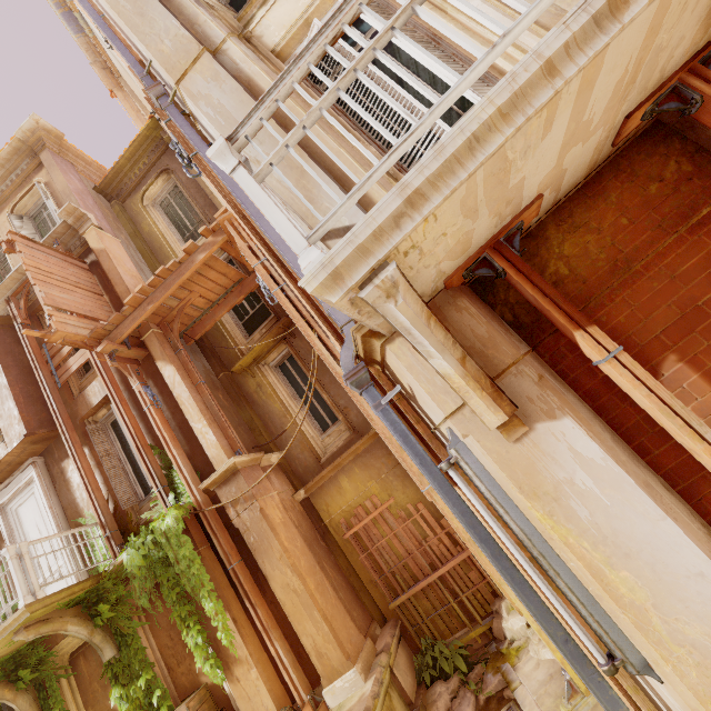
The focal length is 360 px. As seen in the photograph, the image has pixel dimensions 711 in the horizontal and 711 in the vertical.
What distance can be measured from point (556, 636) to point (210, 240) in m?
8.23

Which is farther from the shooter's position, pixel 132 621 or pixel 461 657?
pixel 132 621

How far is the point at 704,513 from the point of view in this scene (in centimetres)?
230

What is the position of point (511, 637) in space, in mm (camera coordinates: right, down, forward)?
(2782, 5019, 6336)

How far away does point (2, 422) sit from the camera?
9016 mm

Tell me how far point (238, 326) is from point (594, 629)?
32.7ft

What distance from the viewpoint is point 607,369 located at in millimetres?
2211

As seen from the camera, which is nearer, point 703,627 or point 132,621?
point 703,627

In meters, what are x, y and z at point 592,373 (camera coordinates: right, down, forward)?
(1.73, 0.13, 2.60)

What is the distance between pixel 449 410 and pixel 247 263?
7391 mm

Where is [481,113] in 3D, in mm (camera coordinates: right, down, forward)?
(542, -1039, 1529)

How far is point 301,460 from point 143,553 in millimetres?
3676

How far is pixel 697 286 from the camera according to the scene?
2.44 metres

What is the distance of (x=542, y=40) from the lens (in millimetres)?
1463

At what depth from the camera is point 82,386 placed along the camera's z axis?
9.56 meters

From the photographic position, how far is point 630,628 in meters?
2.08

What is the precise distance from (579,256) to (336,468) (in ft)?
22.6

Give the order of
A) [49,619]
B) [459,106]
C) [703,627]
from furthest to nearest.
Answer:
1. [49,619]
2. [459,106]
3. [703,627]

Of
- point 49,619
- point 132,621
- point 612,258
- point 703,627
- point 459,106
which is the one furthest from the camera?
point 132,621

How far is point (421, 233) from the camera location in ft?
5.74

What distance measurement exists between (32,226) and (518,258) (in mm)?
14689

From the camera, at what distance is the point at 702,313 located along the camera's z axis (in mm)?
2414

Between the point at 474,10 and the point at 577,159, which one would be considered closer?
the point at 474,10
